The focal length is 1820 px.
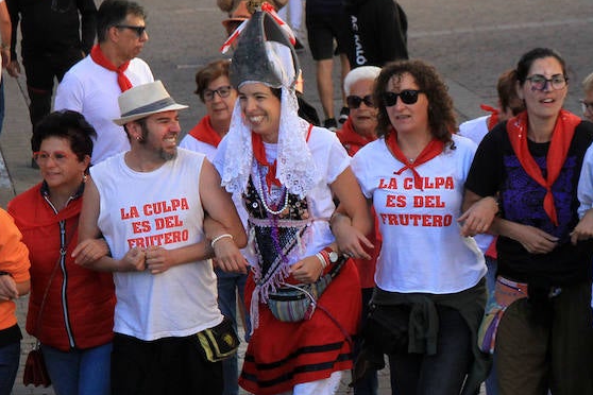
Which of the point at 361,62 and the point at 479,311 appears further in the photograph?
the point at 361,62

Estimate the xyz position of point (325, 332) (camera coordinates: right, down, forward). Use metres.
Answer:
(0.11, 0.50, 6.73)

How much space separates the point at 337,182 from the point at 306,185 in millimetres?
129

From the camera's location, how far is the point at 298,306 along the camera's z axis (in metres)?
6.68

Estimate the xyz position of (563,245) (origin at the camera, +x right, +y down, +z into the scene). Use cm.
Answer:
(97, 18, 657)

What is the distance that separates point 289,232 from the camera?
678 cm

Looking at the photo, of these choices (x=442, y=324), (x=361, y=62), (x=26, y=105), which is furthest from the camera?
(x=26, y=105)

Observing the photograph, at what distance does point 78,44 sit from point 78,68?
257 cm

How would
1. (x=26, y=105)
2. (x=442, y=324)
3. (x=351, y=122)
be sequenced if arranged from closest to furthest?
(x=442, y=324) → (x=351, y=122) → (x=26, y=105)

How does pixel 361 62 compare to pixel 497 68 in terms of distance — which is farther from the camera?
pixel 497 68

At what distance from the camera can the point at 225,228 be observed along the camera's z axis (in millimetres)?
6748

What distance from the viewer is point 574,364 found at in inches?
260

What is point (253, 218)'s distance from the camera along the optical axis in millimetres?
6838

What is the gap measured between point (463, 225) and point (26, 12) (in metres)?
6.11

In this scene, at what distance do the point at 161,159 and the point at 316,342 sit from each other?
0.89 m

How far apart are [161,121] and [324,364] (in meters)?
1.07

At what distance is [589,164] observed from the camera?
21.2 feet

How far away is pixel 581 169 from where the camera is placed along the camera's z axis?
657 cm

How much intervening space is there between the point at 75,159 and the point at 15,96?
944 cm

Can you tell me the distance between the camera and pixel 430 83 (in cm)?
676

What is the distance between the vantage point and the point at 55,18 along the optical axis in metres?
12.0

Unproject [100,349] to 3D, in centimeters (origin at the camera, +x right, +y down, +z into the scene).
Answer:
(-73, 57, 691)

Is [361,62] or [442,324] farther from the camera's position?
[361,62]
